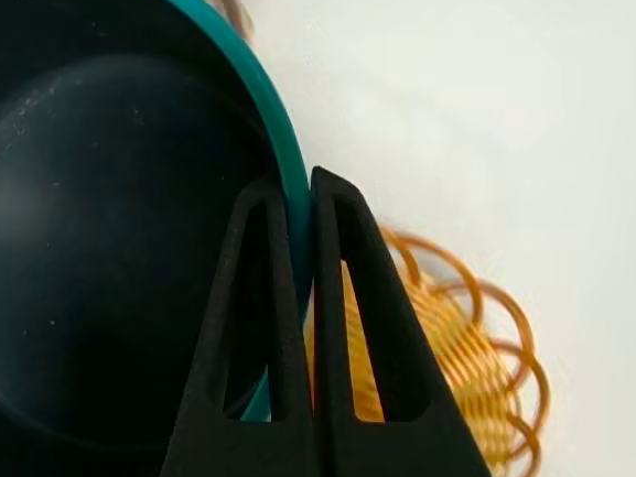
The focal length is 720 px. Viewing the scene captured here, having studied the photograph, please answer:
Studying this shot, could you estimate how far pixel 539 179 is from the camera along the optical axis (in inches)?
14.30

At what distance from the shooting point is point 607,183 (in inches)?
14.36

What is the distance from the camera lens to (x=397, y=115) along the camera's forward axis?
0.368m

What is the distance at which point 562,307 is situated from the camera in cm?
34.1

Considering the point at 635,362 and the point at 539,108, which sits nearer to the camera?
the point at 635,362

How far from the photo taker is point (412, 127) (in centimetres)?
36.7

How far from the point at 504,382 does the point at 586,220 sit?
109mm

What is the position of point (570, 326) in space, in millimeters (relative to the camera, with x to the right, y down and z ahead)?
(112, 40, 338)

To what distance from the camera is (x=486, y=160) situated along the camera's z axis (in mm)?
364

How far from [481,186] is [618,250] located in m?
0.069

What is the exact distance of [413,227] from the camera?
350 millimetres

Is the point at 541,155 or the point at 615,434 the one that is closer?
the point at 615,434

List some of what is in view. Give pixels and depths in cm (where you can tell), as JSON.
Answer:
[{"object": "saucepan", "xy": [14, 269]}, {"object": "yellow basket", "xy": [488, 368], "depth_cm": 28.6}]

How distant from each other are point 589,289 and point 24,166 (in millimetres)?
285

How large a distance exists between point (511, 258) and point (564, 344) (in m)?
0.045

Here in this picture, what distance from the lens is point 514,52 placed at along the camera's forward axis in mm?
385

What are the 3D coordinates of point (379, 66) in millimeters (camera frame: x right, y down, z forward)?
(31, -89, 376)
